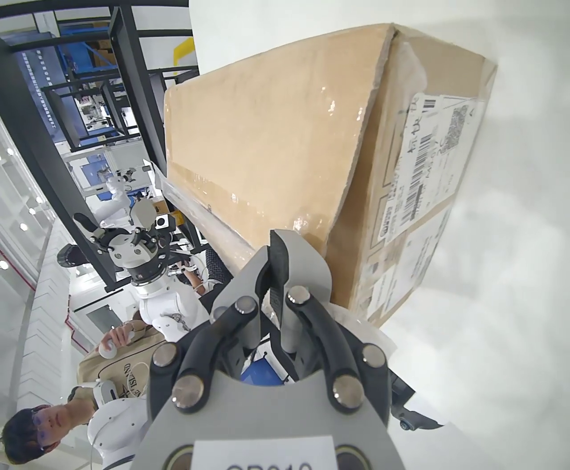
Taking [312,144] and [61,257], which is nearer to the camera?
[312,144]

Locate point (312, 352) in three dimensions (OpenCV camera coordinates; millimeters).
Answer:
(11, 41, 71)

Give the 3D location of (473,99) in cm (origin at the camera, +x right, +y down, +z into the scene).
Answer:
(13.5, -9.2, 13.8)

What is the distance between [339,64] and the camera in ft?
0.28

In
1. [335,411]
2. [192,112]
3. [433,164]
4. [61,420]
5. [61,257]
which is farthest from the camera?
[61,257]

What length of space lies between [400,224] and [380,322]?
0.13 metres

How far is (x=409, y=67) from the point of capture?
0.08m

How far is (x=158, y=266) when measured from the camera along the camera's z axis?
1.323 feet

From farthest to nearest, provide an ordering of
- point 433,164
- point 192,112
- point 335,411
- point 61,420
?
point 61,420 → point 192,112 → point 433,164 → point 335,411

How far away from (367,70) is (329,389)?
0.11m

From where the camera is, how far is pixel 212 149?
175mm

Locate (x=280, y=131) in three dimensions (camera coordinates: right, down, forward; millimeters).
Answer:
(0, -51, 110)

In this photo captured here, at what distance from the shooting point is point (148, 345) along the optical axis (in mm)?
975

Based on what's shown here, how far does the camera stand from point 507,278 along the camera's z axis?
0.19 meters

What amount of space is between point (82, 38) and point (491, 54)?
1.12 metres

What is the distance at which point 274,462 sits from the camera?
44mm

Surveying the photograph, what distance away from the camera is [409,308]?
0.31 meters

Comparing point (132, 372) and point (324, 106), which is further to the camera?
point (132, 372)

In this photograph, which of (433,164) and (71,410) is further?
(71,410)

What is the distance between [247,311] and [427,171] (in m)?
0.14

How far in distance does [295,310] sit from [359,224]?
0.06 m

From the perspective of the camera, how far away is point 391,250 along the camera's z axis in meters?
0.15

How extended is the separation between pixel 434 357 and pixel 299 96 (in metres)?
0.39
